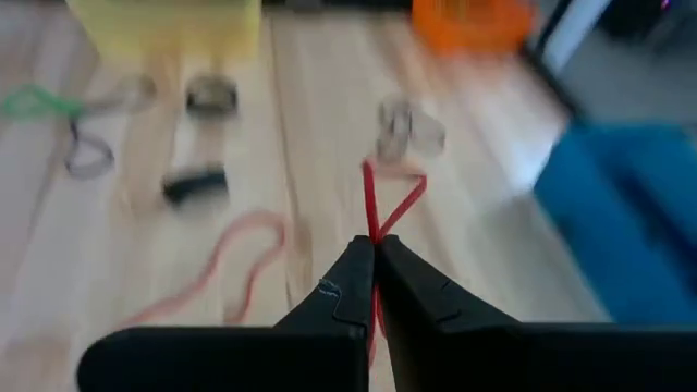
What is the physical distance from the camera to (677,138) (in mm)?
323

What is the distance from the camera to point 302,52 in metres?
0.439

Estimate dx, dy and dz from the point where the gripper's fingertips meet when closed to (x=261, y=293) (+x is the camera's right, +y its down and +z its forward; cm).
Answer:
(-7.0, 5.2, 14.0)

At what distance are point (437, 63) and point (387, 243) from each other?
431 millimetres

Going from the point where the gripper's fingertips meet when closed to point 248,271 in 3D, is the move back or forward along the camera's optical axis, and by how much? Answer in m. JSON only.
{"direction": "forward", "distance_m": 0.148}

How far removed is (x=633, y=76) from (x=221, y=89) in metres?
2.865

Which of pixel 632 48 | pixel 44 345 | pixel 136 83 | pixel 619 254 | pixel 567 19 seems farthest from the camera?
pixel 632 48

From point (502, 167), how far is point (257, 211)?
0.250m

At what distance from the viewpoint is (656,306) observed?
0.237 metres

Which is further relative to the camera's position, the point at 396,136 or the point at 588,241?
the point at 396,136

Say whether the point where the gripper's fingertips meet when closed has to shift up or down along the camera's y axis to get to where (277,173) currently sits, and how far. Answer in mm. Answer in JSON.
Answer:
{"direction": "up", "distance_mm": 35}

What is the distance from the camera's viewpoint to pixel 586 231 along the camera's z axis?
28.7 cm

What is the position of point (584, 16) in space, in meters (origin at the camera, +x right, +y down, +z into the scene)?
(0.991, -0.732, 1.464)

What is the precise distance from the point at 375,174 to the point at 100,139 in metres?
0.246

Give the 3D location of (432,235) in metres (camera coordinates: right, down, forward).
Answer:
(0.073, 0.036, 0.300)

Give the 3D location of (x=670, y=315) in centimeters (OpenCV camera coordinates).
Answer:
(21.1, 8.0, 22.9)

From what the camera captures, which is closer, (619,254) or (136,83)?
(619,254)

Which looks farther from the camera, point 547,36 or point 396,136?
point 547,36

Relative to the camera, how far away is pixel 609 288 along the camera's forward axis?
10.66 inches

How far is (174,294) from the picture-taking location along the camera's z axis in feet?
0.783

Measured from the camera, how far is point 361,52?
1.507 feet

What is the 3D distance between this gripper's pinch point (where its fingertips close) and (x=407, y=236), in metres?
0.192

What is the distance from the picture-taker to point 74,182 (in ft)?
0.919

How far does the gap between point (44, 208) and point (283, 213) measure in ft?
0.581

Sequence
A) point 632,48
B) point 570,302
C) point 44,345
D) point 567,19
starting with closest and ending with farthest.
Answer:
point 44,345 → point 570,302 → point 567,19 → point 632,48

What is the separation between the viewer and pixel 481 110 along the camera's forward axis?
1.385 ft

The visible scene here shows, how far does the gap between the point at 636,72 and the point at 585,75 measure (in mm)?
461
